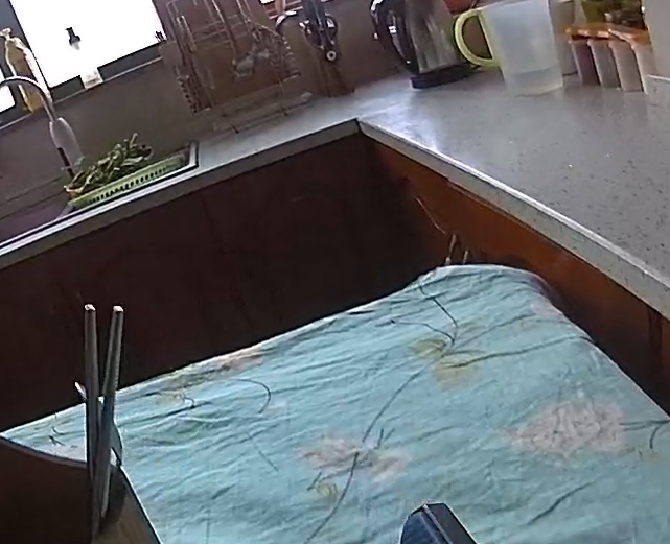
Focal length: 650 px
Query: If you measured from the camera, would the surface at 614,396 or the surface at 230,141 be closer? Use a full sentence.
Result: Looking at the surface at 614,396 and the surface at 230,141, what sits nearer the lens is the surface at 614,396.
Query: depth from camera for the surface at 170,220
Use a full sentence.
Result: The picture puts the surface at 170,220 at a depth of 1.264 m.
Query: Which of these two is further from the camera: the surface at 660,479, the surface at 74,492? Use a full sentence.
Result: Between the surface at 660,479 and the surface at 74,492, the greater distance from the camera belongs to the surface at 660,479.
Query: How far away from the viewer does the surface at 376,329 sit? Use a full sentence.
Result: Along the camera's viewing axis, the surface at 376,329 is 0.584 m out.
